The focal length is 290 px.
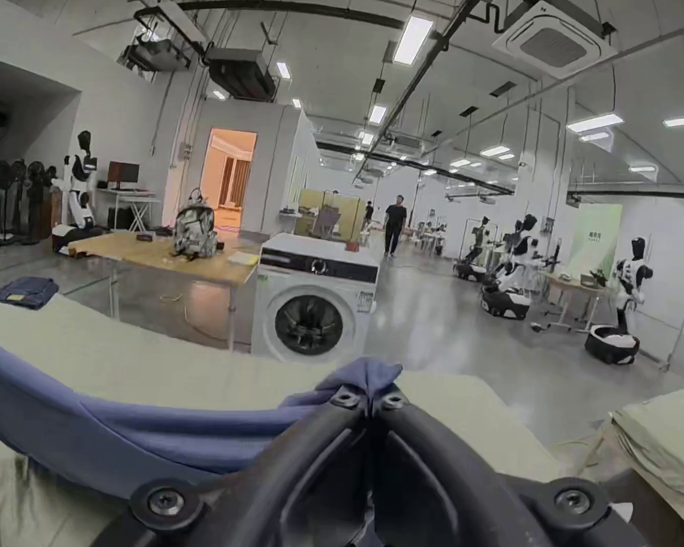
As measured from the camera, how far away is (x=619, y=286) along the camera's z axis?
2462 mm

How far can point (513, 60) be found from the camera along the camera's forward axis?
4452mm

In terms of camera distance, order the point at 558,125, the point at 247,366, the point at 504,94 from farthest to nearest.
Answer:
the point at 504,94 > the point at 558,125 > the point at 247,366

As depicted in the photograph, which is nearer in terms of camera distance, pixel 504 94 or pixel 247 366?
pixel 247 366

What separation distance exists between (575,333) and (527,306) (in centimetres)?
96.3

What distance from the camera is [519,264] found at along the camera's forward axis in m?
3.707

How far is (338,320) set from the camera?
4.943 ft

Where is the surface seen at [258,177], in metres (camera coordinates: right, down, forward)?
(-1.857, -2.047, 5.991)

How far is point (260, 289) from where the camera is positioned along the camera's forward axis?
1415 millimetres

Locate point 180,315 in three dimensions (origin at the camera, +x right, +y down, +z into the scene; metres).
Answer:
(-1.396, 0.375, 2.282)

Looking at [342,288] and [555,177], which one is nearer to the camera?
[342,288]

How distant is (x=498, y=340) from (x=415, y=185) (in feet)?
18.025

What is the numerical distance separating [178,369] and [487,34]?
6627 millimetres

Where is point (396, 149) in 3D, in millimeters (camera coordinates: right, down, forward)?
(1522, -3522, 7715)

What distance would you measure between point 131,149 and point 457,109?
880.8 centimetres

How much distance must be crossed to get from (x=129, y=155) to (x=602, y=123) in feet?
28.130

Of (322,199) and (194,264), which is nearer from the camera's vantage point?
(194,264)

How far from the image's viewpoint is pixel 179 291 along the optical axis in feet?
9.302

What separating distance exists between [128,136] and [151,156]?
0.698 metres

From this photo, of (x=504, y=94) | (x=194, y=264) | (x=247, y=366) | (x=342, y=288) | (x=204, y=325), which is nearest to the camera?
(x=247, y=366)

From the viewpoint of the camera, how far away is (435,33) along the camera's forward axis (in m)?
2.851

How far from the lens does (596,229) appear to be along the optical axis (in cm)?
350.7

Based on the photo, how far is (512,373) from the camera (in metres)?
2.206
